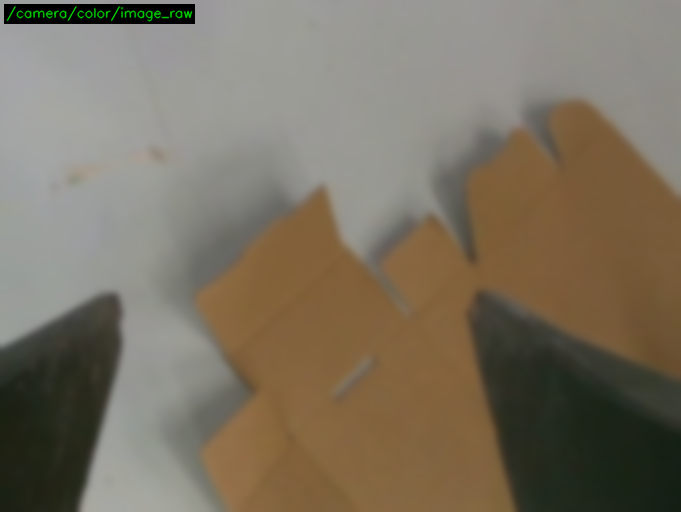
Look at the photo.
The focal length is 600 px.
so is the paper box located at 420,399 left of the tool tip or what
No

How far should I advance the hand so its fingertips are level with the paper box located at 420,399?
About 0.048 m

